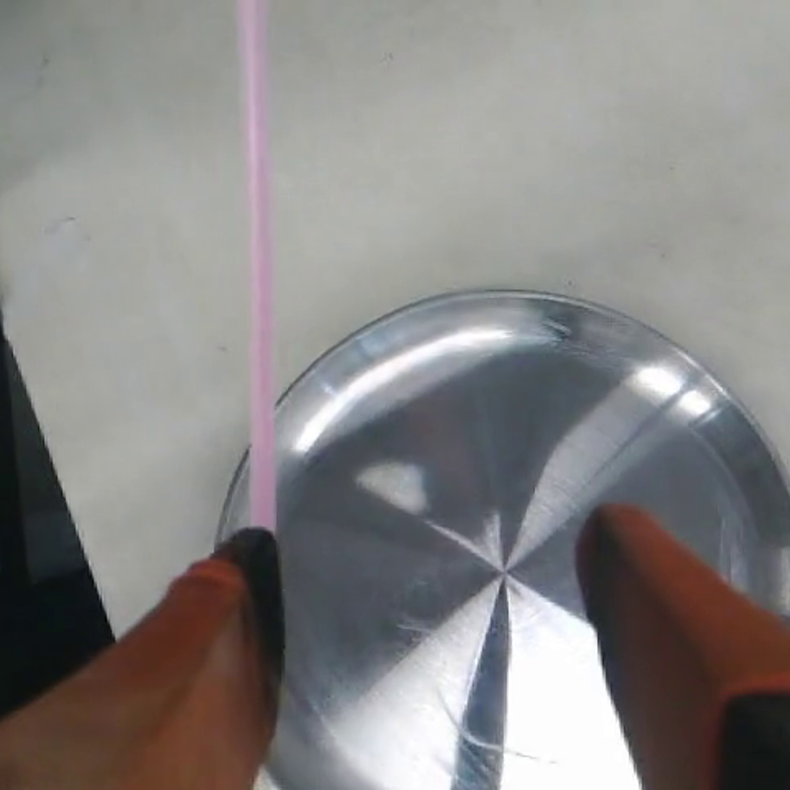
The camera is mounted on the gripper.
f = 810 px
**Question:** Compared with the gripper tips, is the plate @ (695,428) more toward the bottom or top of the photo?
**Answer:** top

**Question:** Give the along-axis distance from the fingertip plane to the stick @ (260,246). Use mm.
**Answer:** 321 mm

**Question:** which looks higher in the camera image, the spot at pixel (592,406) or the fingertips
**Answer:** the spot at pixel (592,406)

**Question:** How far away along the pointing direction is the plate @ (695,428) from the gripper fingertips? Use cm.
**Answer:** 23.7 cm

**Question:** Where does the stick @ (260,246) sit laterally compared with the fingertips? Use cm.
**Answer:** left: 8.7 cm

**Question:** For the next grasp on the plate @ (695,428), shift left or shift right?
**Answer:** right

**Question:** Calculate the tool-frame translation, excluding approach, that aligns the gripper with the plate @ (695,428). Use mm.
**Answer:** right: 123 mm, down: 86 mm

